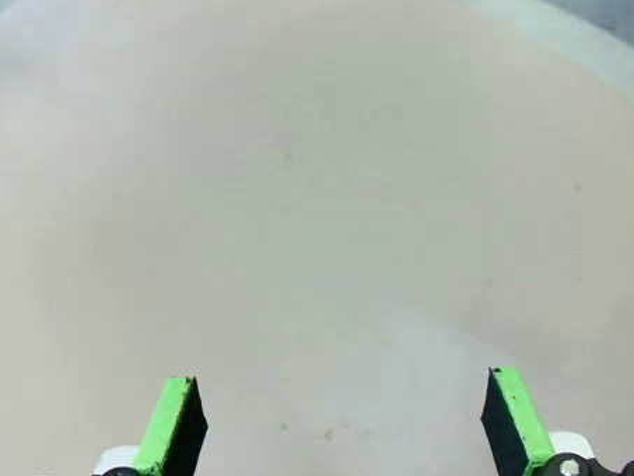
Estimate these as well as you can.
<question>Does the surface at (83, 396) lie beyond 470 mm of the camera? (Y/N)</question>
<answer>N</answer>
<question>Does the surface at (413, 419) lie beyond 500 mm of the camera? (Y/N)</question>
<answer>N</answer>
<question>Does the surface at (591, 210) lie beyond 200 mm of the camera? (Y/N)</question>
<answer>Y</answer>
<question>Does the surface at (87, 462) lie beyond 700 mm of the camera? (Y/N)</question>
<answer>N</answer>
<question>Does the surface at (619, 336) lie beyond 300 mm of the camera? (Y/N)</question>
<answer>N</answer>
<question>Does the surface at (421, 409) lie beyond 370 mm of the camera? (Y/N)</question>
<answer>N</answer>
